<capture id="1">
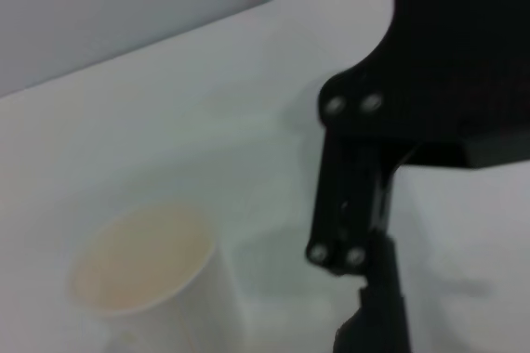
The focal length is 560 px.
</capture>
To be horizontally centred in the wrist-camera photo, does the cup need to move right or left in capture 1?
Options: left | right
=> right
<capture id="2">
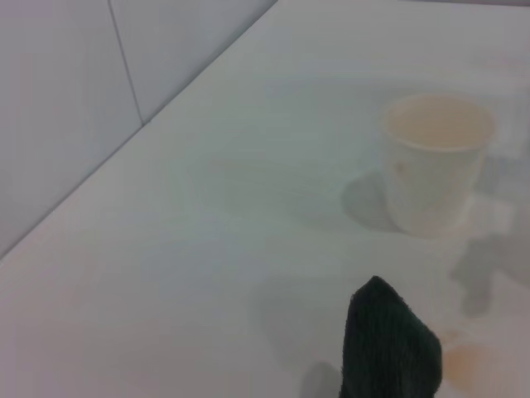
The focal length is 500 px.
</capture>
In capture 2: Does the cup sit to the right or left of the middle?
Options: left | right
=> right
